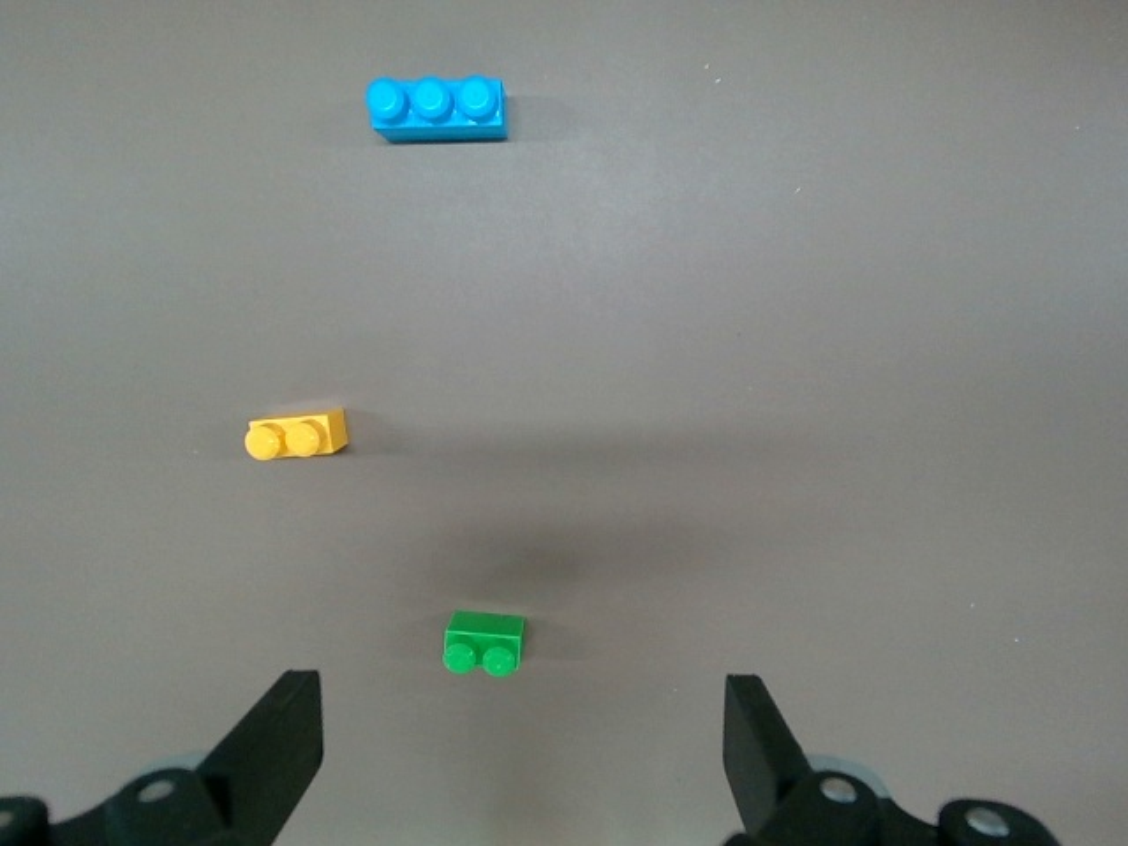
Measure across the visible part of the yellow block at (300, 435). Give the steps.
Real size ≈ 7.5 cm
Opposite edges: (245, 444), (346, 429)
Size in the image = √((346 - 245)² + (444 - 429)²) = 102 px
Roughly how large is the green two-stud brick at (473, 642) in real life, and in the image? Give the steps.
Real size ≈ 6.2 cm
Opposite edges: (444, 640), (519, 647)
Size in the image = √((519 - 444)² + (647 - 640)²) = 75 px
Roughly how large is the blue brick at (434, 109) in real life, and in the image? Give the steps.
Real size ≈ 9.5 cm
Opposite edges: (369, 110), (505, 108)
Size in the image = √((505 - 369)² + (110 - 108)²) = 136 px
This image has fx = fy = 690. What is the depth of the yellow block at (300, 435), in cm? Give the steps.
Depth = focal length · real size / size in the image = 690 · 7.5 / 102 = 50.7 cm
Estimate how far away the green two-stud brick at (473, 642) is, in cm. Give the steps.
Depth = focal length · real size / size in the image = 690 · 6.2 / 75 = 57.0 cm
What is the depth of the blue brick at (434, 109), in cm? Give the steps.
Depth = focal length · real size / size in the image = 690 · 9.5 / 136 = 48.2 cm
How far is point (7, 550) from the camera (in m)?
0.592
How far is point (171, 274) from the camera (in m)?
0.545
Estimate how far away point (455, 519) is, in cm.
58.2
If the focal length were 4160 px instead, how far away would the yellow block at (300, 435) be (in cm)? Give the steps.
Depth = focal length · real size / size in the image = 4160 · 7.5 / 102 = 305.9 cm
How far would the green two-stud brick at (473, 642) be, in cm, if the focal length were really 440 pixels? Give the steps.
Depth = focal length · real size / size in the image = 440 · 6.2 / 75 = 36.4 cm
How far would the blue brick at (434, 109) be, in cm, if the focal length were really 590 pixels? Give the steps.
Depth = focal length · real size / size in the image = 590 · 9.5 / 136 = 41.2 cm
